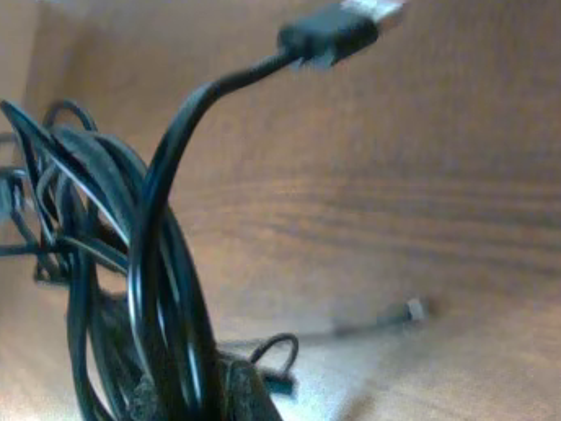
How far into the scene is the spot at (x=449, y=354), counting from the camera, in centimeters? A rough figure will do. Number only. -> 25
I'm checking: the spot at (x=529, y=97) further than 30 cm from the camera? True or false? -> False
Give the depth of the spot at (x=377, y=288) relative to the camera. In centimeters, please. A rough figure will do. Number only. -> 28
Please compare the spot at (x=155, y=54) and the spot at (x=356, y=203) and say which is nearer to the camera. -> spot at (x=356, y=203)
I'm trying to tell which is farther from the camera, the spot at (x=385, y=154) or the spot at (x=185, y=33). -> spot at (x=185, y=33)
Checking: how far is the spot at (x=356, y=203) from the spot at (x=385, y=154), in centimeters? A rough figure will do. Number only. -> 3
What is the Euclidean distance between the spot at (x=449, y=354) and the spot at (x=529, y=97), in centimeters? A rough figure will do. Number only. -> 12
